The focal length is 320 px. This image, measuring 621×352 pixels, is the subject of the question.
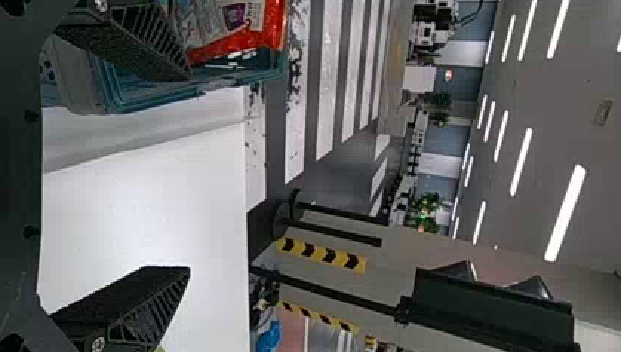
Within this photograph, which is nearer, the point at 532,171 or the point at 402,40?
the point at 532,171

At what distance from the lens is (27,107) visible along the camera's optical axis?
0.404ft

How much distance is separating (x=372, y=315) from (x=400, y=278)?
0.416 metres

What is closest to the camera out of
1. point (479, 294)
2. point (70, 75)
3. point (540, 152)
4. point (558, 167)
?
point (70, 75)

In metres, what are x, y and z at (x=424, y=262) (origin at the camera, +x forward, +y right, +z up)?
(2.676, 0.951, -0.718)

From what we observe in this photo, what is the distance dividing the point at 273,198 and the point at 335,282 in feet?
2.978

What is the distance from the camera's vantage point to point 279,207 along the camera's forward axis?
8.875ft

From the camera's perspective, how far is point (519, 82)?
6927 millimetres

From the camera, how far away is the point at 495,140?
8269 millimetres

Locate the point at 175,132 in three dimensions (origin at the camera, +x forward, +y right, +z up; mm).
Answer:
(493, -207, 66)

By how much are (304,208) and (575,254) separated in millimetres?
2797

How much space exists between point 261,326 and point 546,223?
3.806 metres

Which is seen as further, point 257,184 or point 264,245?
point 264,245

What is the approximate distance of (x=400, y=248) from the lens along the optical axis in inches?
112.05

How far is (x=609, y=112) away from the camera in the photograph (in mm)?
3099

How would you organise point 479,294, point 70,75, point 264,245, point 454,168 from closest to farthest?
point 70,75 < point 479,294 < point 264,245 < point 454,168

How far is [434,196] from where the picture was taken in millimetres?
11053

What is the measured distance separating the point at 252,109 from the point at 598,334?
2.665 meters

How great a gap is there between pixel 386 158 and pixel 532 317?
7.363 meters

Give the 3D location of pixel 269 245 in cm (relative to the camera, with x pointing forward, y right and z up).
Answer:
(272.4, -35.1, -59.0)

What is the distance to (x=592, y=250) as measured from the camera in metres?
2.951

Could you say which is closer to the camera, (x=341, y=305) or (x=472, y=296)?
(x=472, y=296)

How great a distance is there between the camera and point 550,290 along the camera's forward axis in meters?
2.364
